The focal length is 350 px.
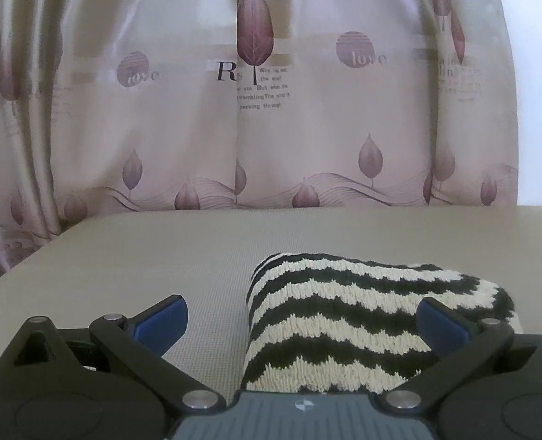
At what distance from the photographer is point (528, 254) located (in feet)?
1.476

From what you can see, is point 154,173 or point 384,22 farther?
point 154,173

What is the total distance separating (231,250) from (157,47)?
46.2 centimetres

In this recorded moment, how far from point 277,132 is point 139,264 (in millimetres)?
361

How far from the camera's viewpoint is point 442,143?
65.2 centimetres

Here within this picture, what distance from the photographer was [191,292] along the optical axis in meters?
0.437

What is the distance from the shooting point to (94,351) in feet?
0.276

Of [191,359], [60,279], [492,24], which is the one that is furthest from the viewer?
[492,24]

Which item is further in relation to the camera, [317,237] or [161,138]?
[161,138]

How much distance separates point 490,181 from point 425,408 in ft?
2.635

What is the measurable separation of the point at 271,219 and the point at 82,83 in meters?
0.506

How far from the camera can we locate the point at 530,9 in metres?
0.526

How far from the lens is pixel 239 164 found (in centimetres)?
70.8

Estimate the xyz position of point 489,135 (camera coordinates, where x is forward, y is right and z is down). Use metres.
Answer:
(0.643, 0.484, -0.190)

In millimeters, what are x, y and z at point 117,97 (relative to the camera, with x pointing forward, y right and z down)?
(673, -343, -266)

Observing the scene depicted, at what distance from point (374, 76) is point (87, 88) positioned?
0.612 metres

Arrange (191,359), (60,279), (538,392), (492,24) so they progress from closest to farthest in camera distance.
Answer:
(538,392) → (191,359) → (60,279) → (492,24)

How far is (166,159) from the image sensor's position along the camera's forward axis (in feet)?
2.390

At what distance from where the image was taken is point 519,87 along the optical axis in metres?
0.602

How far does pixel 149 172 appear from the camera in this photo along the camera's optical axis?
0.742 meters

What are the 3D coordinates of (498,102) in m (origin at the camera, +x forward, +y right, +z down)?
(0.610, 0.498, -0.262)

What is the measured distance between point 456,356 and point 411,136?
691 millimetres

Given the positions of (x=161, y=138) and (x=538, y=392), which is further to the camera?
(x=161, y=138)
